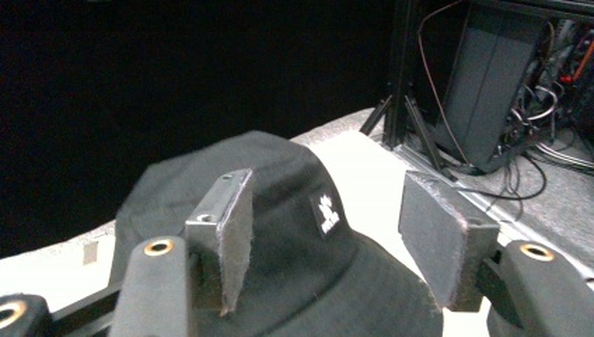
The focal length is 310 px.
Depth-wise, of the small white logo tag at pixel <327, 214> and point <234, 96>, the nearer is the small white logo tag at pixel <327, 214>.
Checking point <460, 172> against point <217, 106>, the one with less depth is point <217, 106>.
Of point <366, 281> and point <264, 225>, nearest the camera position is point <264, 225>.
Of the two, point <577, 114> and point <56, 280>, the one nearest the camera is point <56, 280>.
The small white logo tag at pixel <327, 214> lies at a distance from point <366, 281> of about 51 millimetres.
